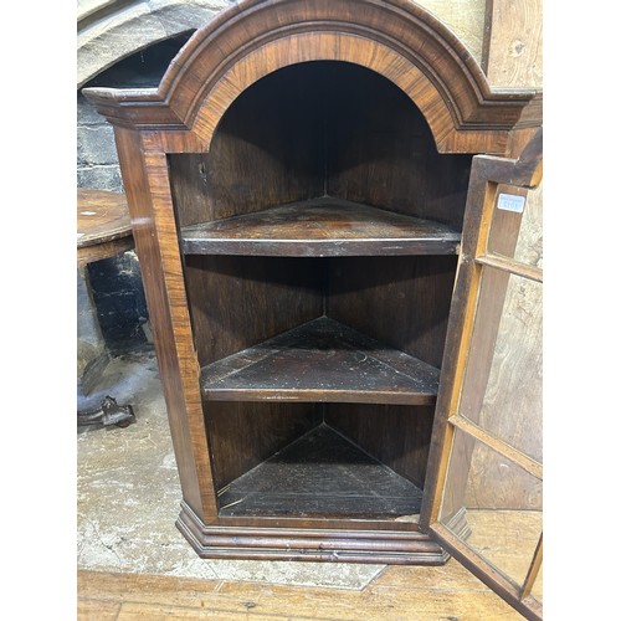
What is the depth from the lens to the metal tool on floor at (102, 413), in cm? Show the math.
Opposite edges: (76, 413), (134, 413)
Actual size parallel to the image plane ≈ 20.8 cm
Size in pixels = 134 - 76 = 58 px
Focal length ≈ 500 px
Distance from the camera = focal length · actual size / size in pixels = 500 · 20.8 / 58 = 179.3 cm
